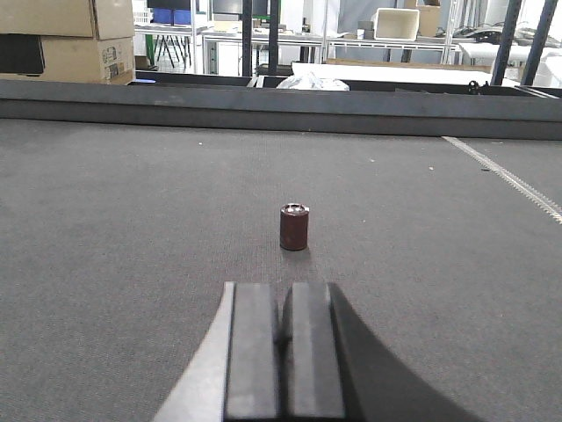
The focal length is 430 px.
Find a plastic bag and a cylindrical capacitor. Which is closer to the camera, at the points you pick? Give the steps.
Plastic bag: pixel (307, 81), depth ~ 161.0 cm
Cylindrical capacitor: pixel (293, 236), depth ~ 44.3 cm
Comparison: 44.3 < 161.0
Answer: cylindrical capacitor
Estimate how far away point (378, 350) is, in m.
0.086
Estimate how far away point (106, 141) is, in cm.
76.9
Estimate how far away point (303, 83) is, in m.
1.601
